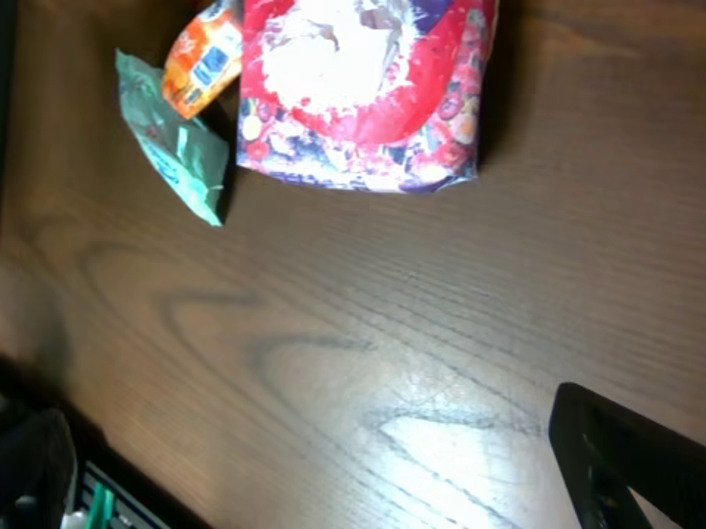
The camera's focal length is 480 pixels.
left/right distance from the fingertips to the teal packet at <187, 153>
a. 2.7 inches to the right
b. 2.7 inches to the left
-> b
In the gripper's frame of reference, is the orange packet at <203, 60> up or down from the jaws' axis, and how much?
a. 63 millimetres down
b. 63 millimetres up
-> b
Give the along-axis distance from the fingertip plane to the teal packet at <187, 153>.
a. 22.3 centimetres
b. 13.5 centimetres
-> a
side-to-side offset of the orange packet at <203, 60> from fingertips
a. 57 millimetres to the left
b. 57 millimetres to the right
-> a
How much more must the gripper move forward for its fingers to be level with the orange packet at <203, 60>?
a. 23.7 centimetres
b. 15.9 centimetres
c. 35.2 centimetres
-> a
